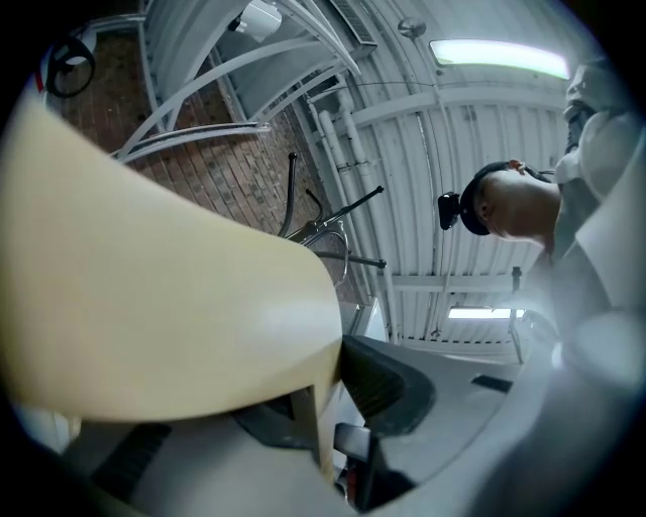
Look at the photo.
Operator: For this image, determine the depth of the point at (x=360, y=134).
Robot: Depth: 1242 millimeters.
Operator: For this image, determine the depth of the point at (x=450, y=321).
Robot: Depth: 2161 millimeters.
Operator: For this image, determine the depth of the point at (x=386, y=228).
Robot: Depth: 1757 millimeters.
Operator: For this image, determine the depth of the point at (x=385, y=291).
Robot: Depth: 1944 millimeters.
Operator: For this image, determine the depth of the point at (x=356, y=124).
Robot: Depth: 1053 millimeters.
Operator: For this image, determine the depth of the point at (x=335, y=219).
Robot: Depth: 436 millimeters.
